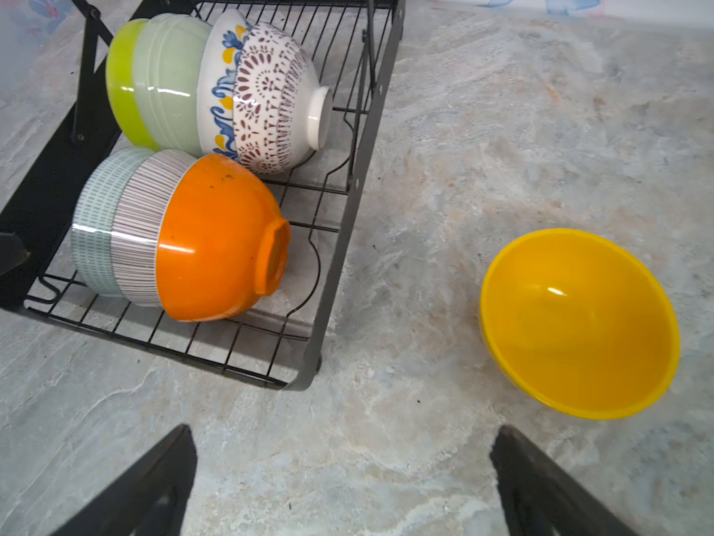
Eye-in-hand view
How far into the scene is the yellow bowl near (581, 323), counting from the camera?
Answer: 24.4 cm
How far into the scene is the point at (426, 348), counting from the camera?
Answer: 26.3 cm
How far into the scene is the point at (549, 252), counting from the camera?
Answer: 23.7 cm
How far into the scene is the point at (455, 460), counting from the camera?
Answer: 23.5 cm
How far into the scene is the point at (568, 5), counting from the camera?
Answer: 36.4 cm
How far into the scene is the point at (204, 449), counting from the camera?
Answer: 25.2 cm
